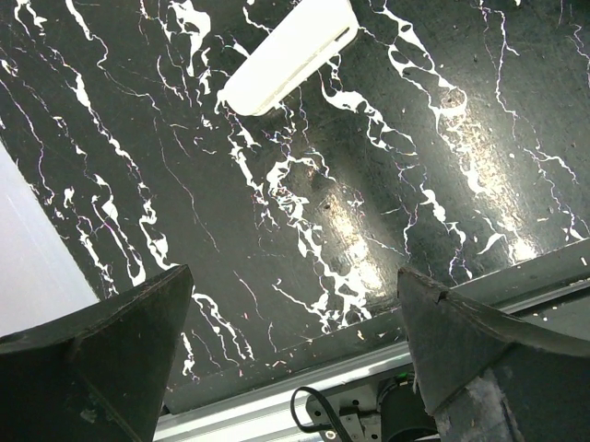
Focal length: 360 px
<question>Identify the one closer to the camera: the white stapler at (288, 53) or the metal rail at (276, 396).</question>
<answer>The white stapler</answer>
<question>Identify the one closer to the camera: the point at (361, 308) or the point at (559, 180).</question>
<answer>The point at (559, 180)</answer>
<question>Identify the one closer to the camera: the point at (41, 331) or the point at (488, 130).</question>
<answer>The point at (41, 331)</answer>
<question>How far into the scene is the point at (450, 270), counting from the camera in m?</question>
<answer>0.293 m</answer>
